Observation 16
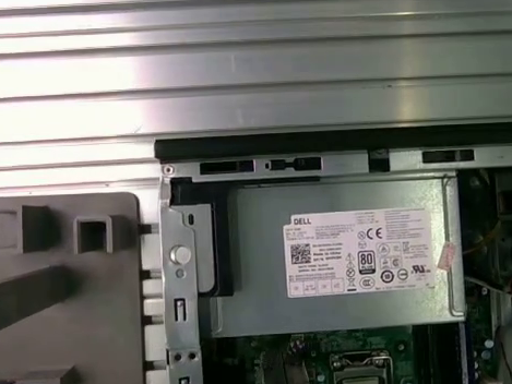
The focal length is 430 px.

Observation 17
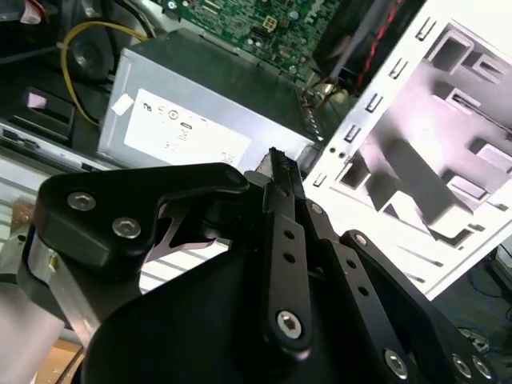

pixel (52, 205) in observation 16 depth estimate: 37.3 centimetres
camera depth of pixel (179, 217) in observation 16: 21.0 centimetres
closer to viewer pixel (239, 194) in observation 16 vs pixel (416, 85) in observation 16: pixel (239, 194) in observation 16
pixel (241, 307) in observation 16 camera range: 22.1 centimetres
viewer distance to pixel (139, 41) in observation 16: 38.6 centimetres
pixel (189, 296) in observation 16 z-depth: 20.8 centimetres
